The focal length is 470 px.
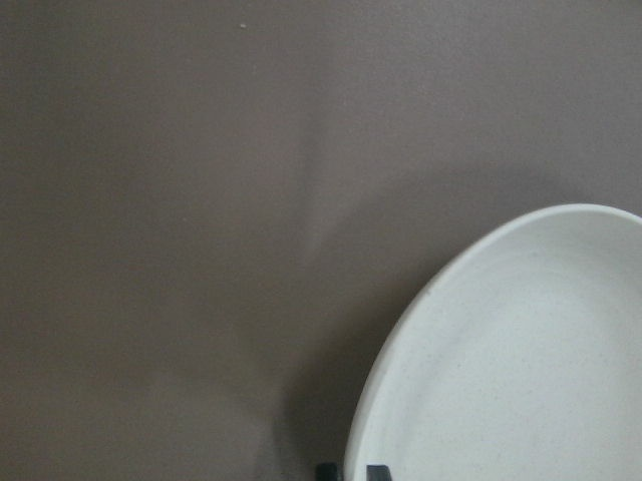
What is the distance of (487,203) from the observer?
20.4 cm

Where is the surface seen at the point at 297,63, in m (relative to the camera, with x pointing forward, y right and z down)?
(0.183, -0.009, -0.071)

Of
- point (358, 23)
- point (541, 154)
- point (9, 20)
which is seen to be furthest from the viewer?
point (541, 154)

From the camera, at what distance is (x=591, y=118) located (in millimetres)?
217

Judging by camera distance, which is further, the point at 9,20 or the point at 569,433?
the point at 569,433

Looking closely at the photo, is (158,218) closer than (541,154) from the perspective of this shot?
Yes

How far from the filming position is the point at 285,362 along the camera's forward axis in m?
0.182

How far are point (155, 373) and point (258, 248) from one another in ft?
0.194

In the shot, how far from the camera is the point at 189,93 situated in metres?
0.174

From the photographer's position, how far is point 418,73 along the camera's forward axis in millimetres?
196

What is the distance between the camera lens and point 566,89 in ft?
0.700

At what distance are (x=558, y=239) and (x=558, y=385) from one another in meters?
0.066

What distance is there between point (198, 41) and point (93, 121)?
0.048m

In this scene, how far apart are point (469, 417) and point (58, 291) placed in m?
0.167

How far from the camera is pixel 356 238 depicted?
0.621ft

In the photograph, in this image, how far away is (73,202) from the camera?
0.539ft

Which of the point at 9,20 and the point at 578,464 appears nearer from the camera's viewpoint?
the point at 9,20

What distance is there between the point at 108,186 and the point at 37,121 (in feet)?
0.105

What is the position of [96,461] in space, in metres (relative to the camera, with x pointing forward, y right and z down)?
(0.166, -0.080, 0.078)

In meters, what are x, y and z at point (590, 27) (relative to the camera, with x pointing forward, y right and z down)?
(0.216, 0.125, -0.101)

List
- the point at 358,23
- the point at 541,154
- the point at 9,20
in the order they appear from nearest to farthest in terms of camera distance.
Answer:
1. the point at 9,20
2. the point at 358,23
3. the point at 541,154

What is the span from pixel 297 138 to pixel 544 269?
0.120 metres

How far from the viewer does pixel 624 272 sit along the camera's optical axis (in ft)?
0.686
